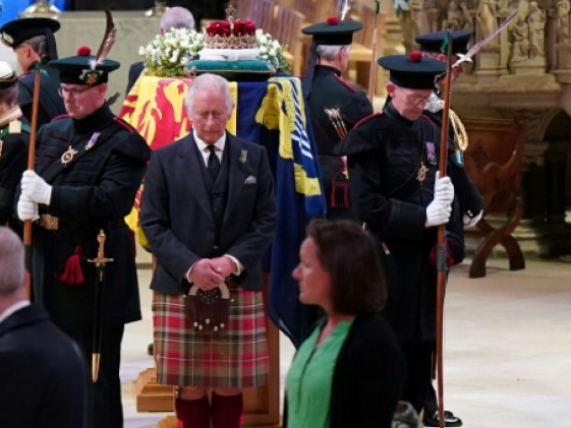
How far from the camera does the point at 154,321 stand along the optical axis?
16.5 meters

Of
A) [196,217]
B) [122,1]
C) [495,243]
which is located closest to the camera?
[196,217]

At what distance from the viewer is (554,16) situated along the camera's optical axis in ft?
95.0

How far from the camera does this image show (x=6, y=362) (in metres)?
9.84

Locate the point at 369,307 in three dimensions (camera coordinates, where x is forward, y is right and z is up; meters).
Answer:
(10.86, 0.22, -0.25)

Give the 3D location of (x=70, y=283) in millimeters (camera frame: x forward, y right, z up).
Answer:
(16571, -869, -280)

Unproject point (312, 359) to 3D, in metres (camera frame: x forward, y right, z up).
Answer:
(10.92, 0.07, -0.39)

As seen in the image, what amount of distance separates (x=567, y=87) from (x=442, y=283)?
1205cm

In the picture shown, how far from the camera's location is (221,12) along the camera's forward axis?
68.7 metres

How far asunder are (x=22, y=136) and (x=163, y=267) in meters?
1.20

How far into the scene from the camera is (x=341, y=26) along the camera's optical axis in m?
20.9

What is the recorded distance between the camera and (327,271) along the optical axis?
35.6 ft

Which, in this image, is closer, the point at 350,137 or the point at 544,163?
the point at 350,137

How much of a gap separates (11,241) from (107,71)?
667cm

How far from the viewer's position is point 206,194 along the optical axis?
642 inches

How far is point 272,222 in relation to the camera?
53.9 ft

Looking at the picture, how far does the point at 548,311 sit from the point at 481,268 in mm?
2770

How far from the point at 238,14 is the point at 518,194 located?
2554 cm

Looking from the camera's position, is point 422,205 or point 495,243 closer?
point 422,205

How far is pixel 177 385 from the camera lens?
1641cm

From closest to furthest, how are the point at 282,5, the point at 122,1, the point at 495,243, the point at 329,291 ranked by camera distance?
the point at 329,291 → the point at 495,243 → the point at 282,5 → the point at 122,1

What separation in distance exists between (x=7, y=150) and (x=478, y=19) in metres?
12.0
